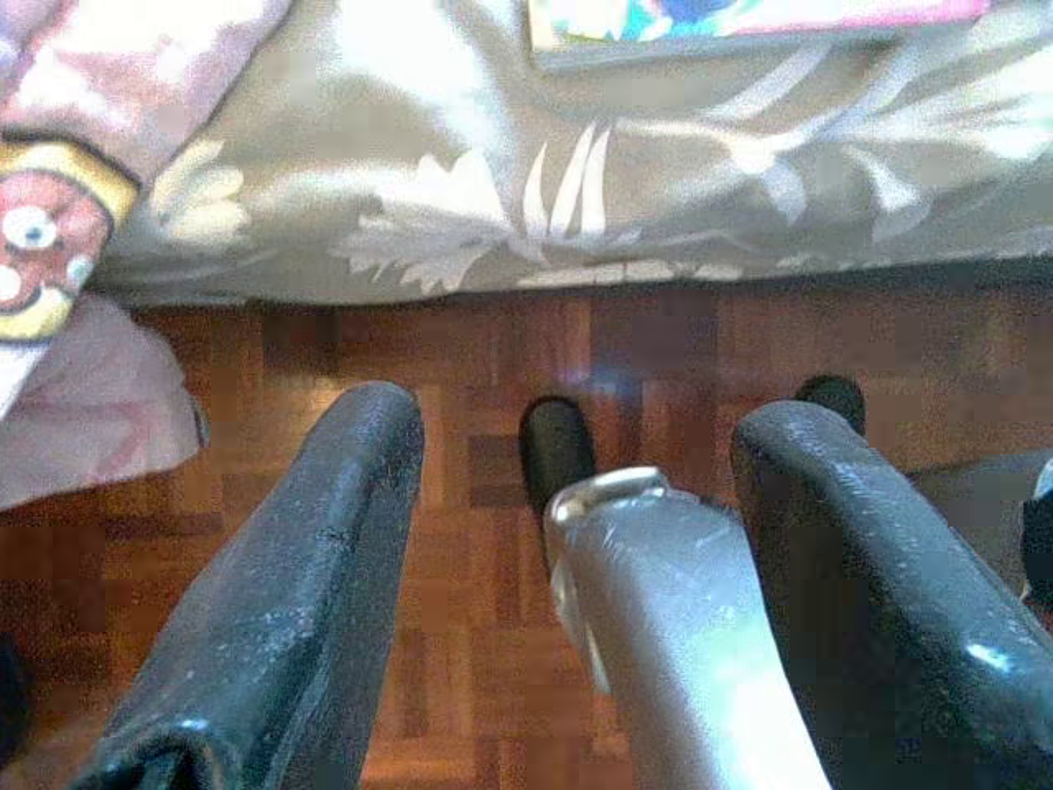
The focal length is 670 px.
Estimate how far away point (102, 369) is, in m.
0.322
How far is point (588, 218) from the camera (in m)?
0.274
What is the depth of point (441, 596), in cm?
70.3
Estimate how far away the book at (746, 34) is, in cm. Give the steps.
Actual span ≈ 12.7 cm
Opposite edges: (532, 34), (904, 34)
Span in pixels = 904 - 532 = 372 px
Distance = focal length × actual span / span in pixels = 670 × 12.7 / 372 = 22.9 cm
